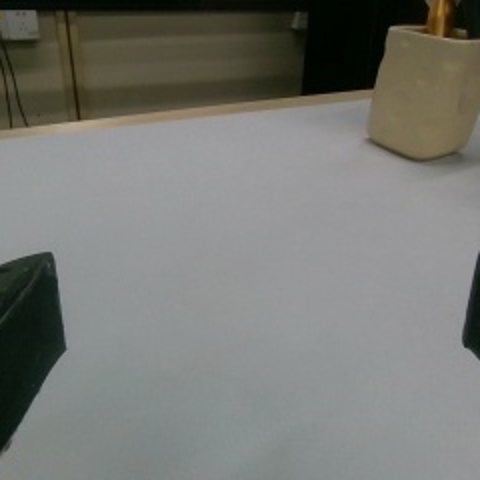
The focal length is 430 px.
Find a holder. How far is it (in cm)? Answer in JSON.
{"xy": [435, 93], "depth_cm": 37.2}
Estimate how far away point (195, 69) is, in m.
1.640
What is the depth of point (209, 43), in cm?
161.2
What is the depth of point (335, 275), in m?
0.256
